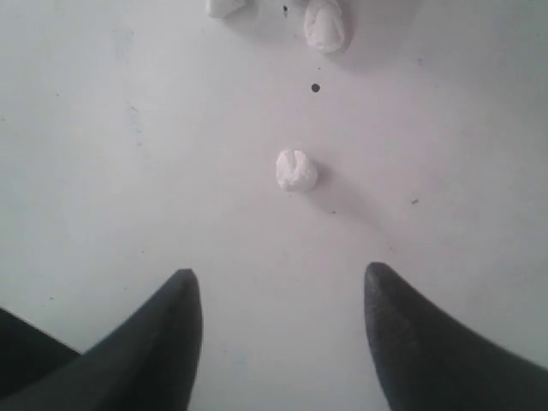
> In this picture, how far from the camera is the white crumb at pixel (x=295, y=169)? In mm, please. Format: JSON
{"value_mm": 201}
> Which one is farther, camera-wise: the point at (x=449, y=187) or the point at (x=26, y=45)? Format: JSON
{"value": "point at (x=26, y=45)"}
> camera to the point at (x=306, y=192) distance pls
In mm, please. Format: JSON
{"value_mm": 214}
> How far does the point at (x=308, y=155) lie from the point of view of this shot? In mm, please. Format: JSON
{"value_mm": 214}
> Give the 3D distance separating the white crumb at pixel (x=295, y=169) and the point at (x=271, y=316). In mm, please. Format: JSON
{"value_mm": 78}
> What's the depth to the point at (x=345, y=63)? In mm, please. Format: JSON
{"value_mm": 210}
> Let me know the depth of the point at (x=139, y=162). In mm, please. Format: JSON
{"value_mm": 229}
